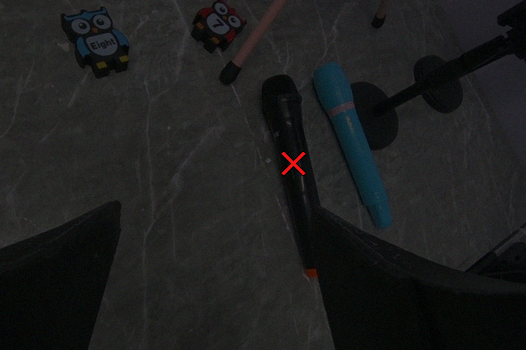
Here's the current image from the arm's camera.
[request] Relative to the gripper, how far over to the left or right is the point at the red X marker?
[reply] Best guess: 8.1 cm to the right.
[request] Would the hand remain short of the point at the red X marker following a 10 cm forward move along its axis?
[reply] yes
